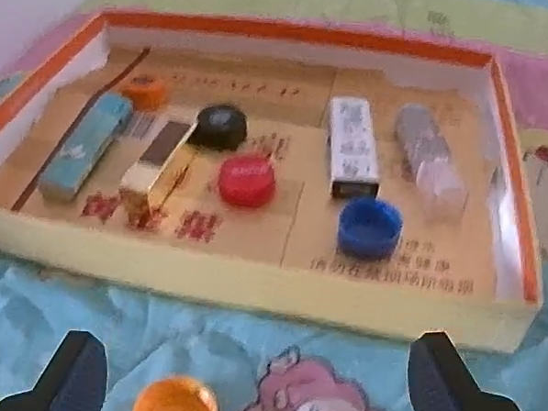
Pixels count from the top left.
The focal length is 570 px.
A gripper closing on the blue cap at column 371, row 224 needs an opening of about 1.2 in.
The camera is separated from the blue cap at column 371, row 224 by 10.8 in.
